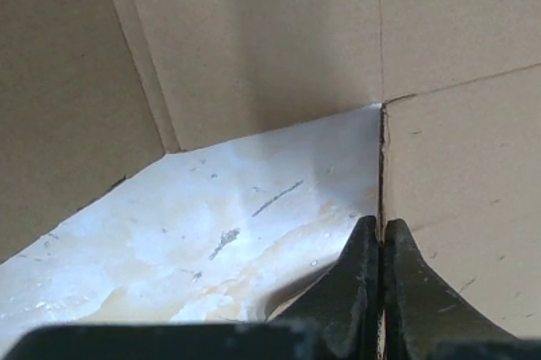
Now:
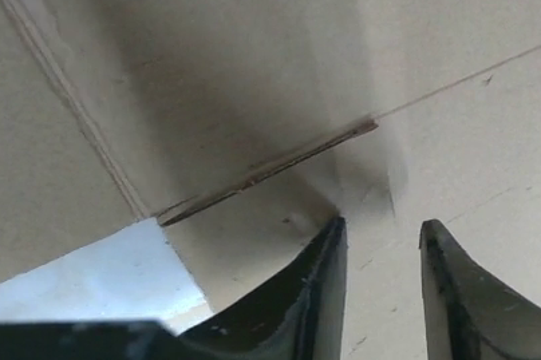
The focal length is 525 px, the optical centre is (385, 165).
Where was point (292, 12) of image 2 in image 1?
out of view
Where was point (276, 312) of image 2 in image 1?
on the gripper
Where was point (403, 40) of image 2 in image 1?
out of view
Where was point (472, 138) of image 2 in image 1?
out of view
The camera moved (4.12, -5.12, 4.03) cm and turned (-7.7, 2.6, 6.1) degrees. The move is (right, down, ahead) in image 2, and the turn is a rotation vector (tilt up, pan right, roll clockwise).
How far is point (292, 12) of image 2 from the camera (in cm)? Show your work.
In image 1: out of view, so can't triangulate
Depth ≈ 10.4 cm
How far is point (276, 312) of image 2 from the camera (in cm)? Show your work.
In image 1: it moves with the camera, so can't triangulate
Depth ≈ 8.4 cm
